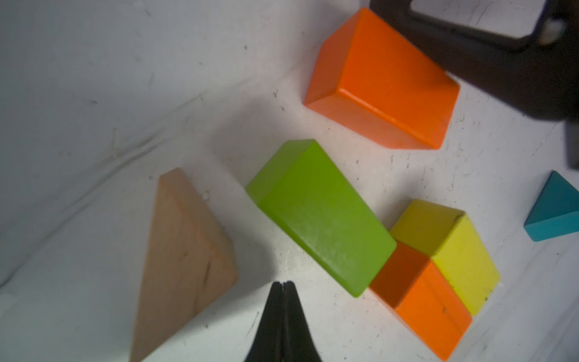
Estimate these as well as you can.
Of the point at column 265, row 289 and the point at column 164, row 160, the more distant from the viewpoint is the point at column 265, row 289.
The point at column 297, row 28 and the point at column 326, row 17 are 1.7cm apart.
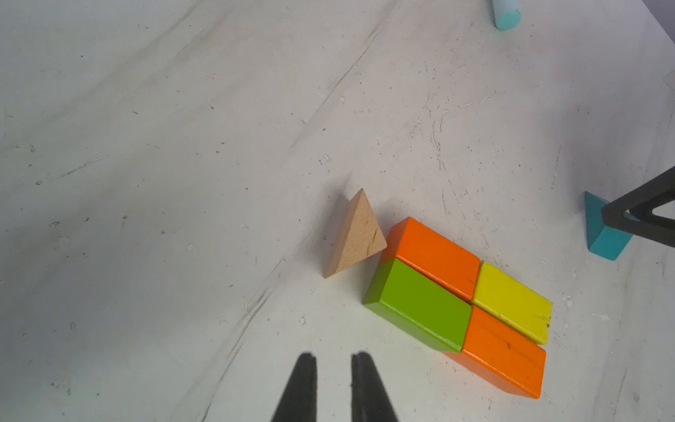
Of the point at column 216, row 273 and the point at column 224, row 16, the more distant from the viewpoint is the point at column 224, row 16.
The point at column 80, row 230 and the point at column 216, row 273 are 8.2cm apart.
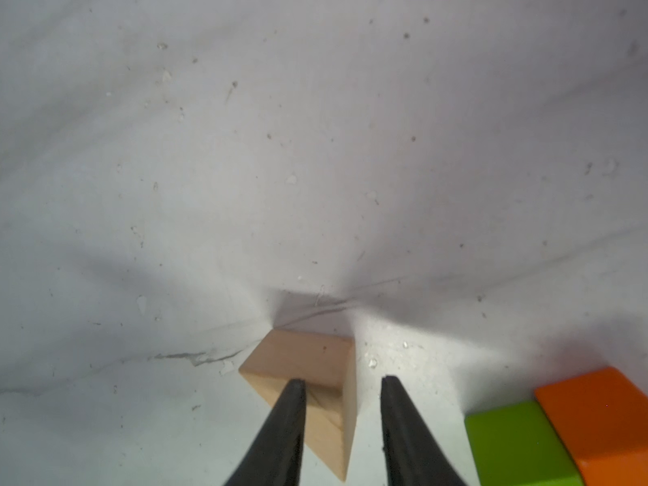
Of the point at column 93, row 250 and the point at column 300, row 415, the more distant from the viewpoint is the point at column 93, row 250.
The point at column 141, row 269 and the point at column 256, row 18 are 12.3cm apart.
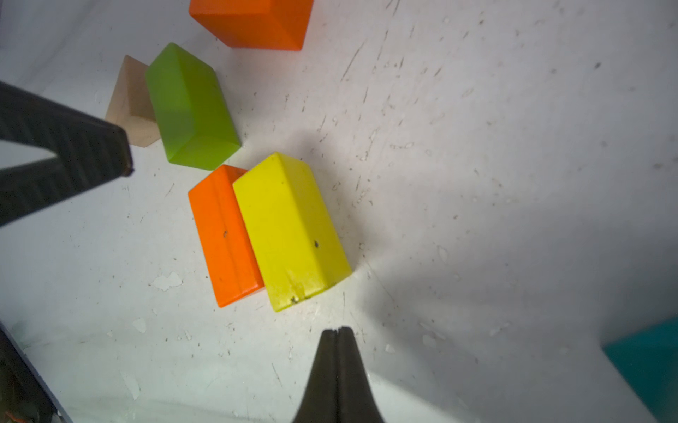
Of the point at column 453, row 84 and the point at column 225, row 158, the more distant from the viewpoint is the point at column 225, row 158.
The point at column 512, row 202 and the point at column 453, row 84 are 5.3cm apart.
